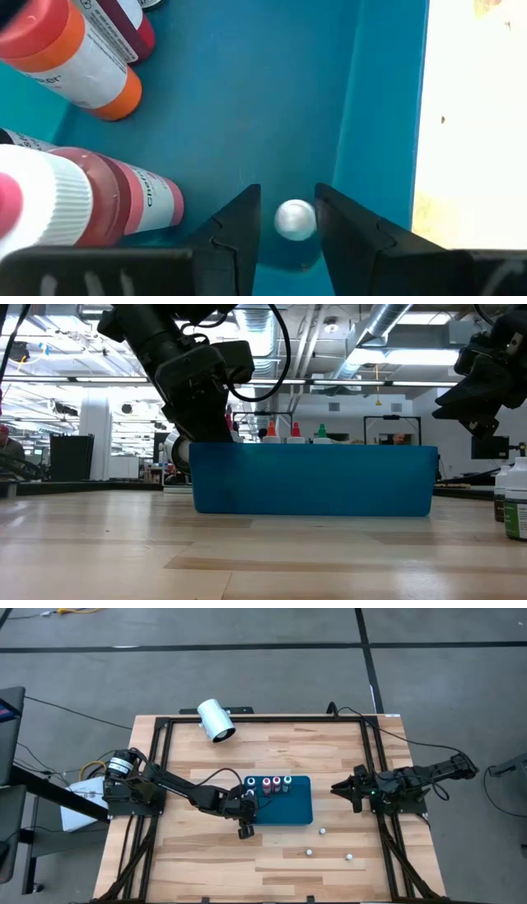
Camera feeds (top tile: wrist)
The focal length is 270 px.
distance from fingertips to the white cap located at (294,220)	0.009 meters
